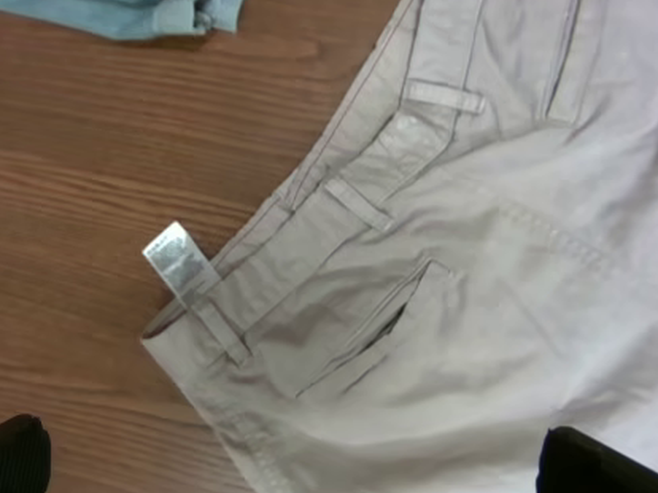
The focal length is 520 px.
From the hand's current position, the cloth @ x=512, y=271 is to the right.
From the hand's current position, the small white label @ x=177, y=260 is to the left.
To be level with the cloth @ x=512, y=271, the gripper must still advance 25 cm.
